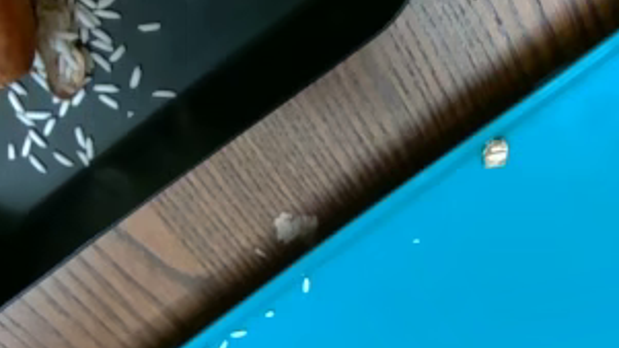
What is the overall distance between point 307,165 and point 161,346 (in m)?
0.093

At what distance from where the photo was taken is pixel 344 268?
9.33 inches

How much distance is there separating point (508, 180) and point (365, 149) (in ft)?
0.167

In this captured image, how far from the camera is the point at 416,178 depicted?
0.693 feet

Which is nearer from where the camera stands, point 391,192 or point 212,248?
point 391,192

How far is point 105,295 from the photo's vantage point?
24.3cm

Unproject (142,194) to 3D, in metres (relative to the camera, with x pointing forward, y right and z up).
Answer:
(0.193, -0.047, -0.006)

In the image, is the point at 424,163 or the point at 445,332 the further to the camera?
the point at 445,332

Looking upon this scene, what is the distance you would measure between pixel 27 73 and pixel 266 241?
9.3 centimetres

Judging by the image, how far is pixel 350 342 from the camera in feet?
0.823

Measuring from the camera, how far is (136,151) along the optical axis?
8.26 inches

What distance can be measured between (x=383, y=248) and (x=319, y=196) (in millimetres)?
29

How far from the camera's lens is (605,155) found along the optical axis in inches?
8.81

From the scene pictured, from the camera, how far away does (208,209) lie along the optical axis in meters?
0.231

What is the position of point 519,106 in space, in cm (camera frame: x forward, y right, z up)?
(20.3, 6.4, 2.1)

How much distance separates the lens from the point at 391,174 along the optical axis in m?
0.229

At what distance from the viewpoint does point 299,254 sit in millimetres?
240

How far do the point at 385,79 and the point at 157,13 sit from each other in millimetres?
71

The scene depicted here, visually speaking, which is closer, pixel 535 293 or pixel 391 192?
pixel 391 192

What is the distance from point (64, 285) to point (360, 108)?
122mm

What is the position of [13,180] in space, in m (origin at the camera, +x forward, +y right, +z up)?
(0.219, -0.093, -0.003)
